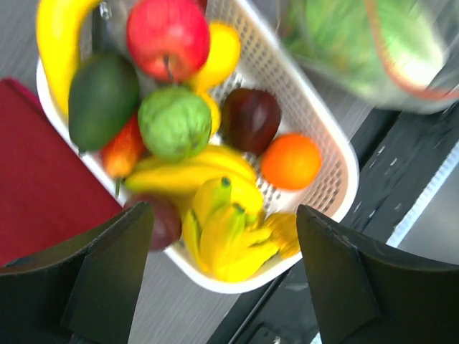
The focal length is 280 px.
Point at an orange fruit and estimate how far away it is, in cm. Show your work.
Position in the image: (290, 160)
Endpoints: (275, 186), (308, 137)
Size in the image = √((308 - 275)² + (186 - 137)²) = 59 px
True size ≈ 7.2 cm
Depth = focal length · true size / size in the image = 280 · 7.2 / 59 = 34.2 cm
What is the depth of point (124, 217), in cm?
11.7
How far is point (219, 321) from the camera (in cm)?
42.5
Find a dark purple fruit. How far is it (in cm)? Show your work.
Position in the image: (251, 111)
Endpoints: (242, 150), (257, 90)
Size in the image = √((257 - 242)² + (150 - 90)²) = 62 px
True size ≈ 7.3 cm
Depth = focal length · true size / size in the image = 280 · 7.3 / 62 = 33.0 cm
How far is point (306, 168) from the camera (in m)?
0.337
